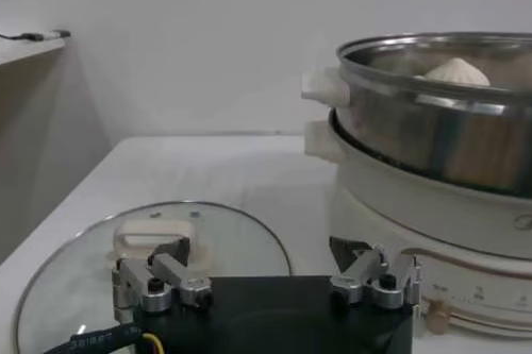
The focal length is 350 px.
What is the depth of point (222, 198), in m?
0.528
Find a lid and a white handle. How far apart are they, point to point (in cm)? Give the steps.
Lid: pixel (65, 301), depth ≈ 36.2 cm
White handle: pixel (326, 89), depth ≈ 33.2 cm
Difference across the image ≈ 34.0 cm
Depth difference = 36.2 - 33.2 = 3.0 cm
Total distance = sqrt(difference across the image^2 + depth difference^2) = sqrt(34.0^2 + 3.0^2) = 34.1 cm
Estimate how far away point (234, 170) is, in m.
0.603
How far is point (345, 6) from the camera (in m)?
0.615
